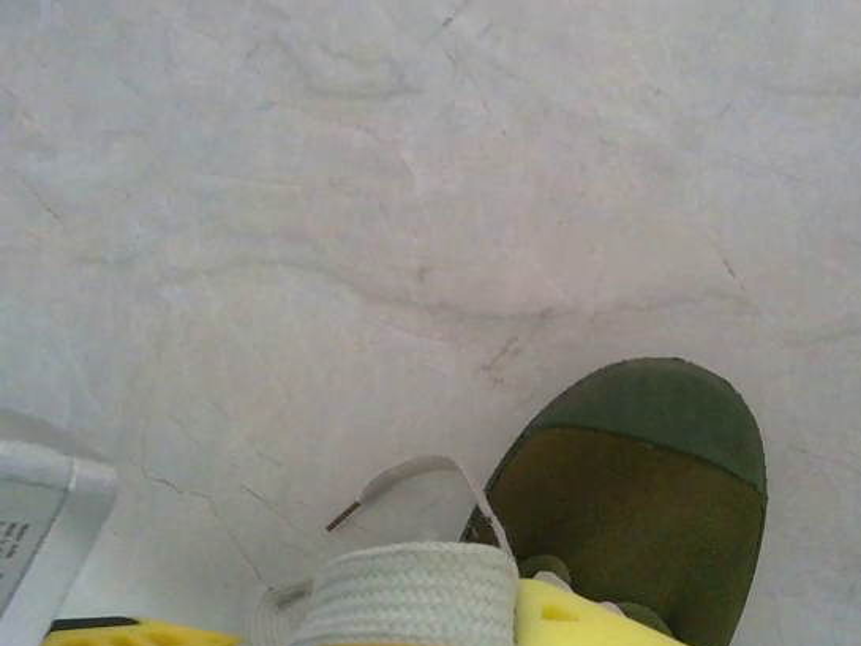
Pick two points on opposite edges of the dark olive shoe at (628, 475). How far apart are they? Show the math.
Real size ≈ 9.2 cm
Opposite edges: (527, 429), (761, 536)
Size in the image = √((761 − 527)² + (536 − 429)²) = 257 px
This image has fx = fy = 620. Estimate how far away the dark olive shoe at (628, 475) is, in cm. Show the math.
Distance = focal length × real size / size in the image = 620 × 9.2 / 257 = 22.2 cm
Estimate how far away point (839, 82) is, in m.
0.311
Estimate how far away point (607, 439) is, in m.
0.230
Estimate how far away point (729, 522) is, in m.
0.214
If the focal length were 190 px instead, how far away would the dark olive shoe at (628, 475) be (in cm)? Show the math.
Distance = focal length × real size / size in the image = 190 × 9.2 / 257 = 6.8 cm
